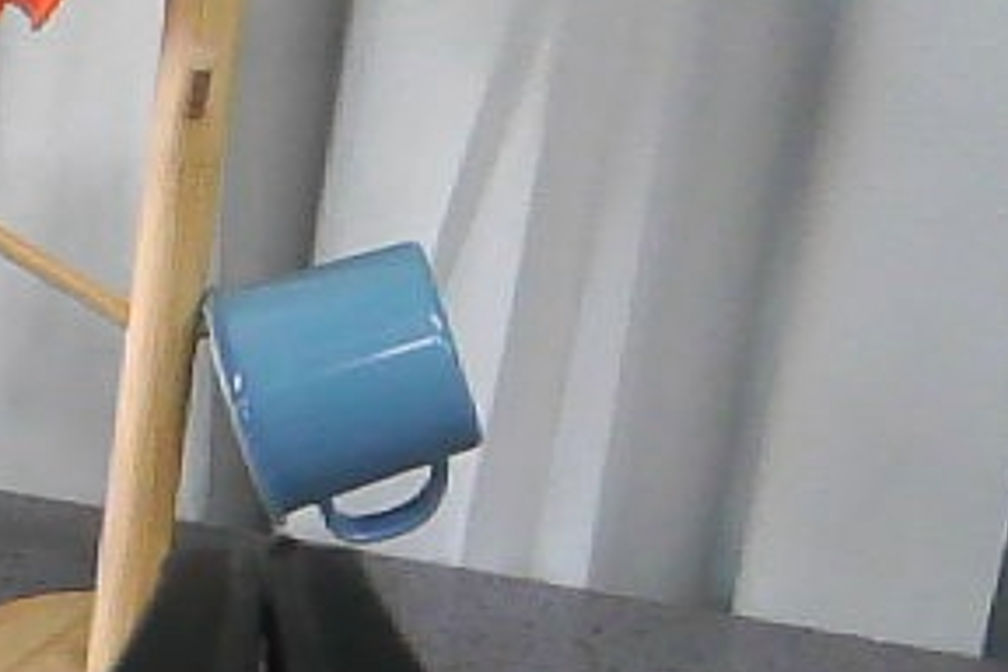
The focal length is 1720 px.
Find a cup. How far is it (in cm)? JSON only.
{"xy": [334, 358], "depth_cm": 49.2}
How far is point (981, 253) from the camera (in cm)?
62.2
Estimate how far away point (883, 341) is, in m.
0.643
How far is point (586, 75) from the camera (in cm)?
62.5
